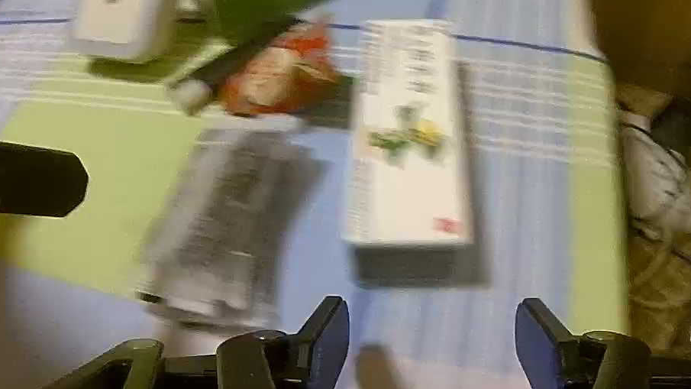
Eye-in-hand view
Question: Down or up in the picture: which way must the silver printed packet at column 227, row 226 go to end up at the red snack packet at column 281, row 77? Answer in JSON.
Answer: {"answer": "up"}

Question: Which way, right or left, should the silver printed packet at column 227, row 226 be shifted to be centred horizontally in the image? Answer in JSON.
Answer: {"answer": "right"}

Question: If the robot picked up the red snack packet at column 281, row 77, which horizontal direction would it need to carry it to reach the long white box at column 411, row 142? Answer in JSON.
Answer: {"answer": "right"}

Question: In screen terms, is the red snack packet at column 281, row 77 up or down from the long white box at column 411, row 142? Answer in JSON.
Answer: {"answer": "up"}

